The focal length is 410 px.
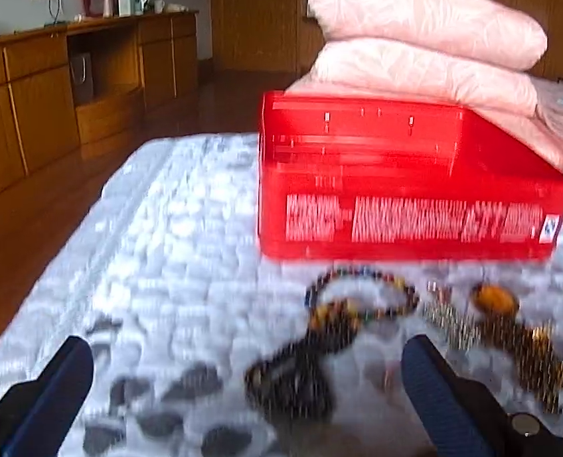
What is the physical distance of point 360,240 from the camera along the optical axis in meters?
0.274

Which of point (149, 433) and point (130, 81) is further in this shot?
point (130, 81)

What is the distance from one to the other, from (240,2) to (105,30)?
7.055 feet

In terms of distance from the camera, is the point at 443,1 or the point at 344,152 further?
the point at 443,1

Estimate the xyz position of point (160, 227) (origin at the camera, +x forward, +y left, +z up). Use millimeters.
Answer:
(316, 96, 1)

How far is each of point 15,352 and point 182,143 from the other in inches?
13.89

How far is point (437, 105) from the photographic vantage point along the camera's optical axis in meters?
0.453

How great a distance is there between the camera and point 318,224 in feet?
0.876

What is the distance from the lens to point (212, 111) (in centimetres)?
258.7

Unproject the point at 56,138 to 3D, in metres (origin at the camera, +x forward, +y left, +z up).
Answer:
(1.625, 1.013, 0.417)

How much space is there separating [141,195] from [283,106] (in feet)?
0.628

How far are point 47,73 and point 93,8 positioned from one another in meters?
1.096

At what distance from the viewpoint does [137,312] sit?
0.760 ft

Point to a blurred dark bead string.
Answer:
(293, 380)

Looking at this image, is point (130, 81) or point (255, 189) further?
point (130, 81)

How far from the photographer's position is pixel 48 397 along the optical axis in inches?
2.93

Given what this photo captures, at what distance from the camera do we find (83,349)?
0.316 ft

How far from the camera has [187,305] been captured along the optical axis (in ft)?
0.785
